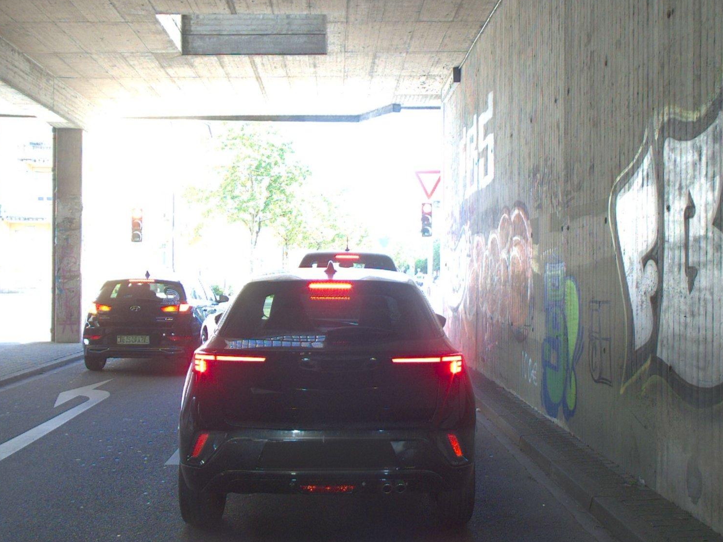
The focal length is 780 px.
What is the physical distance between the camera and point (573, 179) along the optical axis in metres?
7.24

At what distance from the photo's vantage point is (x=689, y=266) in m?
4.95

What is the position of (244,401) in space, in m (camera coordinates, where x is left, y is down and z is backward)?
(0.67, 0.72, -4.50)

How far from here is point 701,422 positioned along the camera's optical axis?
4.76 metres

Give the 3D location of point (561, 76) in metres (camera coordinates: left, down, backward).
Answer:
(-1.96, -1.81, -7.65)

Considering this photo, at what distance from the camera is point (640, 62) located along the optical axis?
5.75 meters

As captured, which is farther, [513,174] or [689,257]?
[513,174]

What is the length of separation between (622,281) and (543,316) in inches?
89.3

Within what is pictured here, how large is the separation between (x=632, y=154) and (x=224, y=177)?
2076 inches

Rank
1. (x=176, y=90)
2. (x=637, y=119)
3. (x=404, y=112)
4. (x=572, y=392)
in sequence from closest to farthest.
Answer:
(x=637, y=119) → (x=572, y=392) → (x=176, y=90) → (x=404, y=112)

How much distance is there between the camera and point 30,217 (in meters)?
47.0

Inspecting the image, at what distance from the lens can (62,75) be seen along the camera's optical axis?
44.8ft

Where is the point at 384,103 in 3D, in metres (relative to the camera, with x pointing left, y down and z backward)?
(-0.48, -3.35, -16.46)

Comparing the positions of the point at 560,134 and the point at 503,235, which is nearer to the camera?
the point at 560,134

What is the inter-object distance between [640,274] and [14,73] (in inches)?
398

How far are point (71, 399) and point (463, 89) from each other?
8046mm

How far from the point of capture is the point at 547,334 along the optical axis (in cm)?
814

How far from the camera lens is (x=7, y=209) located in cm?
4707

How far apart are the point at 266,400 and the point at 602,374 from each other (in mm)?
3372

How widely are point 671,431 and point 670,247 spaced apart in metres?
1.16

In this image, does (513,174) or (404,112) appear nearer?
(513,174)

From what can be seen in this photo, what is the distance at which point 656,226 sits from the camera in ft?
18.0

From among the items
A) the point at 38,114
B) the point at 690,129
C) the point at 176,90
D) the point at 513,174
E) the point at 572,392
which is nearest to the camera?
the point at 690,129
